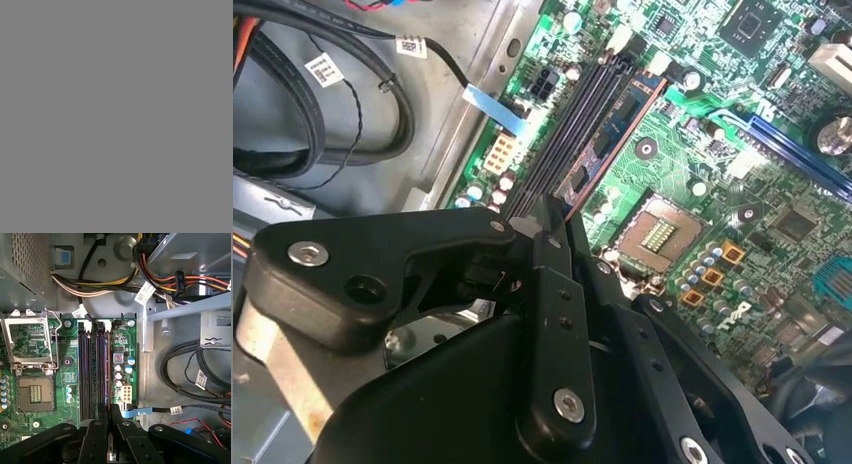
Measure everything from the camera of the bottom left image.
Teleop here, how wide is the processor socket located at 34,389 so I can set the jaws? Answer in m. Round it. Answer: 0.04 metres, roughly.
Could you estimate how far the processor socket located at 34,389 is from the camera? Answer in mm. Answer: That's 217 millimetres.
